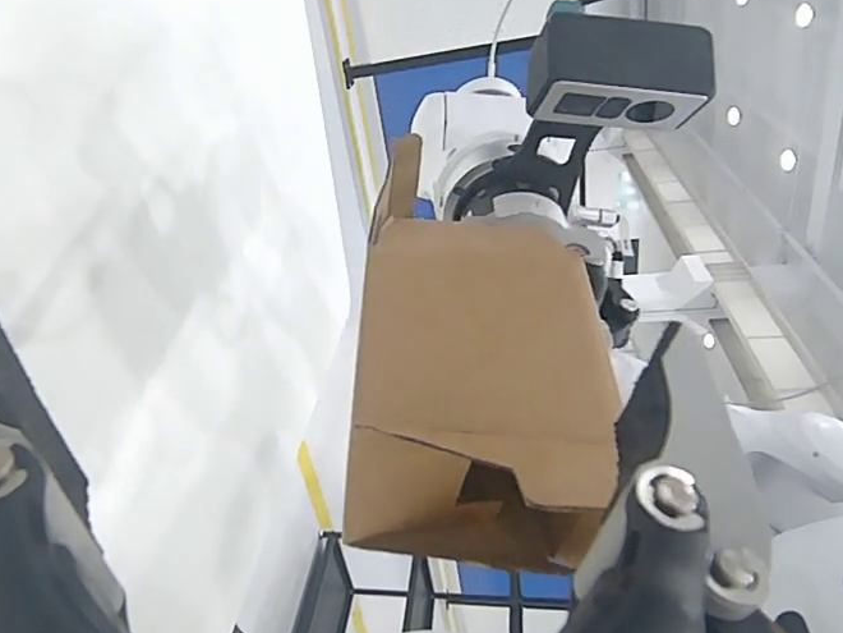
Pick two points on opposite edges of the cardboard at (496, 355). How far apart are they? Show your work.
Real size ≈ 7.6 cm
Edges: (359, 343), (610, 365)
Size in the image = sqrt((610 - 359)^2 + (365 - 343)^2) = 252 px
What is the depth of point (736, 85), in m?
5.604
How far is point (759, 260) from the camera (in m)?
5.460
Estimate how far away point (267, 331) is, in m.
0.563
